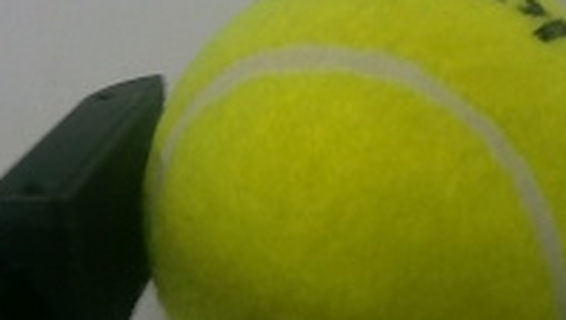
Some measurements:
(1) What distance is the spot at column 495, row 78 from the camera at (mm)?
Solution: From the viewpoint of this photo, the spot at column 495, row 78 is 64 millimeters away.
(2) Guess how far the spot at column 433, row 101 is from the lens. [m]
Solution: The camera is separated from the spot at column 433, row 101 by 0.063 meters.
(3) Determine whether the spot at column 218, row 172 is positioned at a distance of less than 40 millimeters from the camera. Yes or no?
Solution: No.
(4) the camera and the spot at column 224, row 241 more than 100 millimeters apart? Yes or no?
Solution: No.
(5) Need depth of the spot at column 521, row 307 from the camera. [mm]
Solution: Seen from the camera, the spot at column 521, row 307 lies at a depth of 64 millimeters.
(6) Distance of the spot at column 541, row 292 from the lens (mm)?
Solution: The spot at column 541, row 292 lies at roughly 63 millimeters from the camera.
